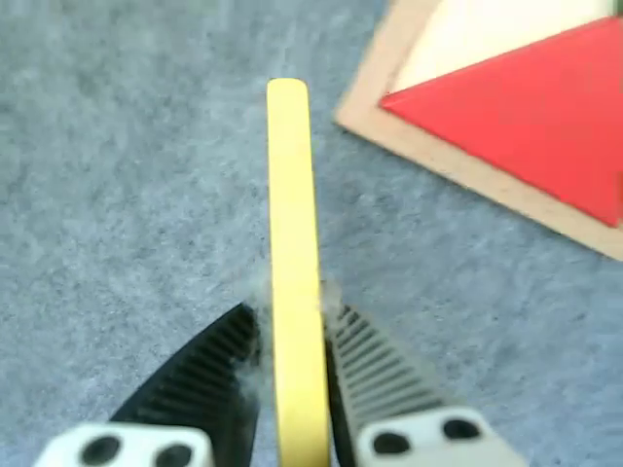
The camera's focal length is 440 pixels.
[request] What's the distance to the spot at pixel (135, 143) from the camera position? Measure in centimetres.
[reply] 14
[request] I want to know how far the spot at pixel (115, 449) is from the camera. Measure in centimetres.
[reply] 7
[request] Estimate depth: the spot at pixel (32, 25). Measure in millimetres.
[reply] 123
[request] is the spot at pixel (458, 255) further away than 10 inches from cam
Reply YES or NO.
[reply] NO
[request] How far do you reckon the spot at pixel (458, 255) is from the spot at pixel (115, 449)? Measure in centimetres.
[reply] 12
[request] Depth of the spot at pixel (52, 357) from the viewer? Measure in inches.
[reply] 7
